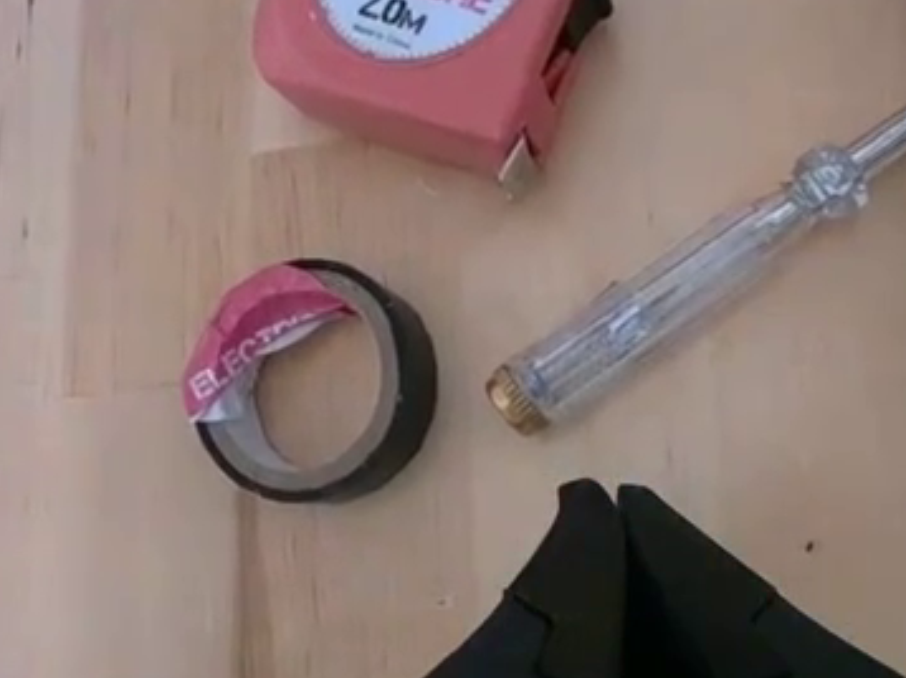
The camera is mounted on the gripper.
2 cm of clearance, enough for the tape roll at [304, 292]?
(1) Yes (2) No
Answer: (2)
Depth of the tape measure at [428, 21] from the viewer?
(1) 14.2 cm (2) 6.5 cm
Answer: (1)
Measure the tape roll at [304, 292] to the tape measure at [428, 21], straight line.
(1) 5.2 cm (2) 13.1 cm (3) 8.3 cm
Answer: (1)
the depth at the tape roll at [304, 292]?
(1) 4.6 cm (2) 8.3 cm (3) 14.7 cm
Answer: (3)
